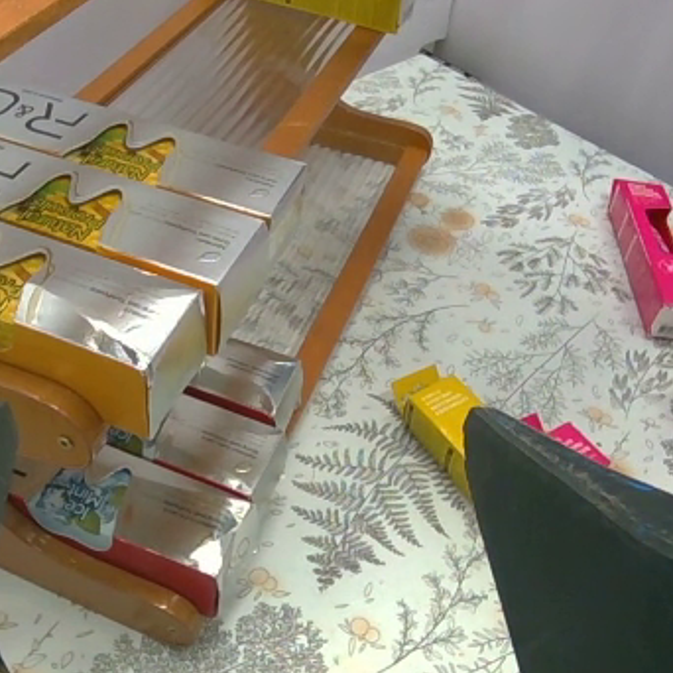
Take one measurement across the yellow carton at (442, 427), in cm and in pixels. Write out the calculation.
Real span ≈ 4.5 cm
Edge pixels: (423, 445), (478, 397)
Span in the image = √((478 − 423)² + (445 − 397)²) = 73 px
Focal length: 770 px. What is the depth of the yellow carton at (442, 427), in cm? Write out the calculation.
Depth = focal length × real span ÷ span in the image = 770 × 4.5 ÷ 73 = 47.5 cm
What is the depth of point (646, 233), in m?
0.60
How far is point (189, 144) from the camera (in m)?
0.36
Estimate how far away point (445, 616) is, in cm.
41.2
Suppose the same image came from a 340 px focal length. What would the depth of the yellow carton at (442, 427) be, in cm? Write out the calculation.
Depth = focal length × real span ÷ span in the image = 340 × 4.5 ÷ 73 = 21.0 cm
